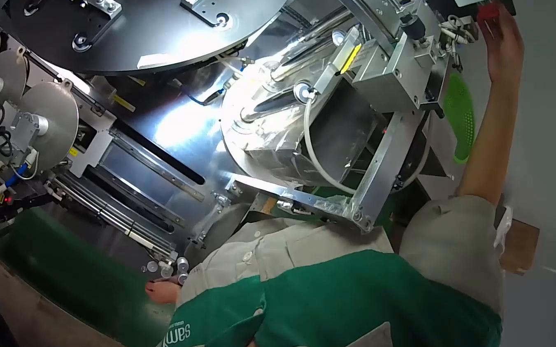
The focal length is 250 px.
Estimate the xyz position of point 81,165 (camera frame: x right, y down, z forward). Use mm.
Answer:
(-420, -23, 425)

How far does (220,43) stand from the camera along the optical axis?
0.298 metres

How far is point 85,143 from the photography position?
43.0 cm

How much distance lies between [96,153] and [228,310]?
1.458ft

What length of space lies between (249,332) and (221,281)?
8.3 centimetres

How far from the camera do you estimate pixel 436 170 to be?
0.355 meters

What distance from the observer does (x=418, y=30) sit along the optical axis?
200 millimetres

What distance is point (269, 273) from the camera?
0.264 m

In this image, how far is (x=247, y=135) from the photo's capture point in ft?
2.061

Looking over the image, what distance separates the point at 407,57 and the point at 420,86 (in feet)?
0.114

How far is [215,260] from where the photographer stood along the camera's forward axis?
307 millimetres

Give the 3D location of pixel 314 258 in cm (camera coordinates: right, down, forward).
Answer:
(4.1, 9.2, 26.2)

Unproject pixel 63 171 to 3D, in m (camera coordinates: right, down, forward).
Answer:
(-0.519, -0.014, 0.453)

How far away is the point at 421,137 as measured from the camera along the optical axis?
294 mm

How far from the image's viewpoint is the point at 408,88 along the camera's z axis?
0.215 m

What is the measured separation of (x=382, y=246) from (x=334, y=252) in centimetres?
6.3
